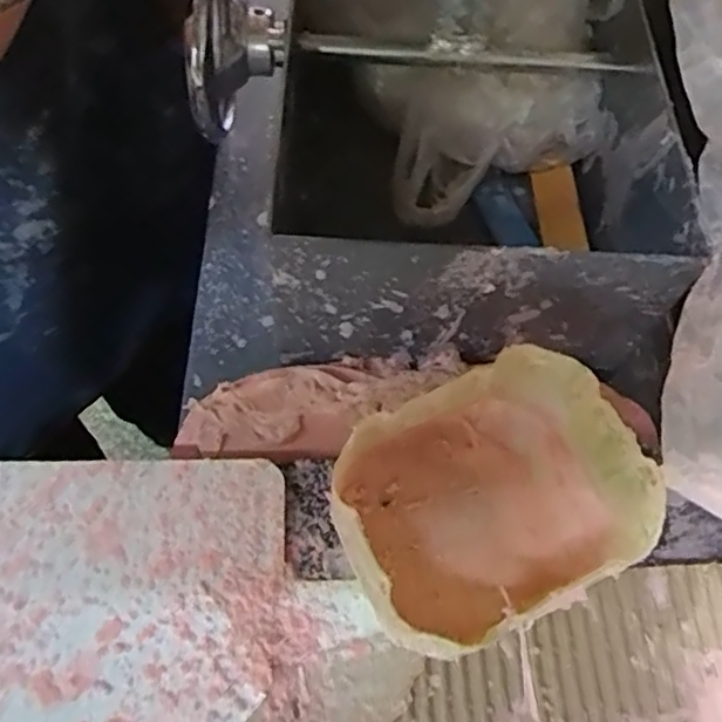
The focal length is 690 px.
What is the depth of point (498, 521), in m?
0.203
